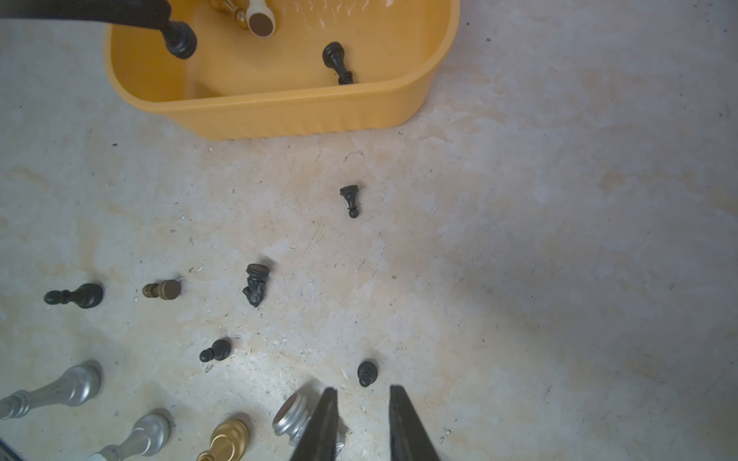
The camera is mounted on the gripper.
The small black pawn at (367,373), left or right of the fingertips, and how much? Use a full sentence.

The left/right gap between the gripper fingers and the small black pawn at (367,373) measures 0.1 centimeters right.

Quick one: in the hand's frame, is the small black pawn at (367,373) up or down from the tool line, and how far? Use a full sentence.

The gripper's vertical error to the small black pawn at (367,373), expressed in its own frame, is 8.2 centimeters down.

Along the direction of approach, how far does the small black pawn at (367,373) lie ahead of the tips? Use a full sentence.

Projected onto the approach axis, the distance from the fingertips to the small black pawn at (367,373) comes to 6.9 centimeters.

